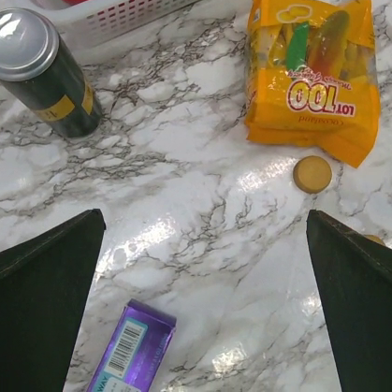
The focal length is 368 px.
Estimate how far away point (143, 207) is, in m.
0.377
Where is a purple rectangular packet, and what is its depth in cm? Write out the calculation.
Pixel: (127, 355)
Edges: (109, 344), (158, 366)
Size in the image = sqrt((158 - 109)^2 + (366 - 344)^2) = 54 px
Actual size ≈ 4.6 cm
Depth = focal length * actual size / size in the image = 368 * 4.6 / 54 = 31.3 cm
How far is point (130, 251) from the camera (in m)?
0.366
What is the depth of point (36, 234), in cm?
36.1
